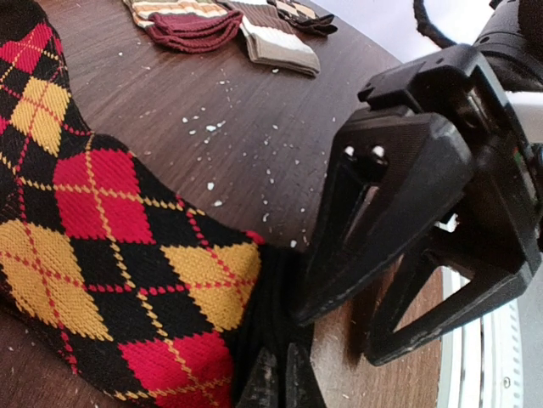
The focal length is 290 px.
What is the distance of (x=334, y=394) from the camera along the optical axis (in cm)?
10.5

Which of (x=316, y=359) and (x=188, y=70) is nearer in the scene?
(x=316, y=359)

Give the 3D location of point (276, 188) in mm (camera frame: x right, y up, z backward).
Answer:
(-2, 12, -151)

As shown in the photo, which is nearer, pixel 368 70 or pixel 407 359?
pixel 407 359

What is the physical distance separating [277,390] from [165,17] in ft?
0.795

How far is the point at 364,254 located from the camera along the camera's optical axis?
0.263 ft

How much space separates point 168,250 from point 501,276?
0.415 ft

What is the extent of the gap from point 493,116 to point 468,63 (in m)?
0.020

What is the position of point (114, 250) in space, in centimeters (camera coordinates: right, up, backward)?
(-5.6, -1.3, -8.6)

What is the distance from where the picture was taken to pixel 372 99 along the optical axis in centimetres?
10.2

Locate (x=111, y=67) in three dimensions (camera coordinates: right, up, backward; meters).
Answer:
(-0.106, 0.091, -0.143)

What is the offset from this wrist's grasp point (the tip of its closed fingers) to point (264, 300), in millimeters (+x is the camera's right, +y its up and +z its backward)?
(-6, 20, -9)

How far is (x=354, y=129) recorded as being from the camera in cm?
10.3

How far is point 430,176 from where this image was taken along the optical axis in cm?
6.8

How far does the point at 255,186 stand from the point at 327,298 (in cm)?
7.5

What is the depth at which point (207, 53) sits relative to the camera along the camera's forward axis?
192 millimetres

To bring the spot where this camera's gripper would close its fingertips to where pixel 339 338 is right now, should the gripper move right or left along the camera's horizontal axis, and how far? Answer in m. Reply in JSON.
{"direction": "right", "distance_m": 0.027}

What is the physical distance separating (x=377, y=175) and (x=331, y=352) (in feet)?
0.257

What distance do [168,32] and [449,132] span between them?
0.192m

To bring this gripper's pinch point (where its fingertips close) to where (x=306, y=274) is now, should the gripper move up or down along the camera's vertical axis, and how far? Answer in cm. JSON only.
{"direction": "up", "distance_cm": 3.0}

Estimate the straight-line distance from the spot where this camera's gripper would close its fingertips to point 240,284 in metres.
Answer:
0.031

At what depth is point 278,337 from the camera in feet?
0.314

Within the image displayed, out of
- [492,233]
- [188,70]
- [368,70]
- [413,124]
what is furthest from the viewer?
[368,70]

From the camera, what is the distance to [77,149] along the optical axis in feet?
0.309

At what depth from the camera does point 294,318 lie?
9.5cm

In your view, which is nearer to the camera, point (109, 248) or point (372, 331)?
point (109, 248)

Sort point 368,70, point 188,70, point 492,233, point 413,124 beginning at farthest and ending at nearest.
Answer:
point 368,70, point 188,70, point 492,233, point 413,124
